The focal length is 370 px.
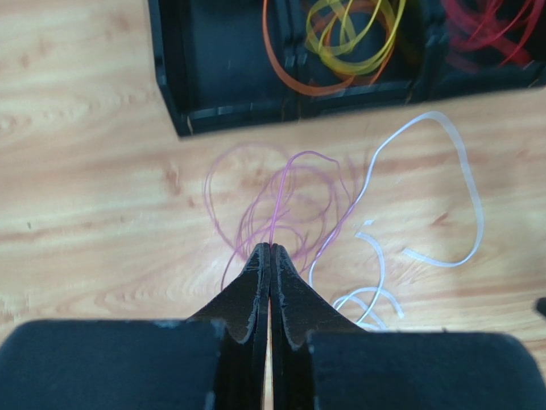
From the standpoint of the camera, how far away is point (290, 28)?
31.0 centimetres

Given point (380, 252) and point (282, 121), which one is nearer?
point (282, 121)

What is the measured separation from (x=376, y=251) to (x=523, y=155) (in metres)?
0.18

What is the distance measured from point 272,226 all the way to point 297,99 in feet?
0.43

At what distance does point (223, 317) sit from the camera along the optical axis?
77 millimetres

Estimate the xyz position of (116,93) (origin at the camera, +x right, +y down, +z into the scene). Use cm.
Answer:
(-16.8, -12.0, 39.6)

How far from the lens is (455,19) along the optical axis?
0.38 meters

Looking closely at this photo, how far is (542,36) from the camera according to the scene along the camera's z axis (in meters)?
0.34

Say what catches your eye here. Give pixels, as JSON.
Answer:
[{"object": "purple cable", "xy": [279, 192]}]

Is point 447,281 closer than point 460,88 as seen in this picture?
No

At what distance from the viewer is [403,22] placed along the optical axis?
34.6 centimetres

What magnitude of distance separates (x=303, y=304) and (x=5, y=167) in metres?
0.43

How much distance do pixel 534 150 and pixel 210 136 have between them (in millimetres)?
339

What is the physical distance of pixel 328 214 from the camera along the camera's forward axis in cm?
38.6

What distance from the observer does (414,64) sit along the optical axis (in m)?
0.34

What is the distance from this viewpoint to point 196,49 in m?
0.39

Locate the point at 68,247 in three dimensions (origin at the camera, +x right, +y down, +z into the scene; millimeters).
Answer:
(-219, 45, 393)
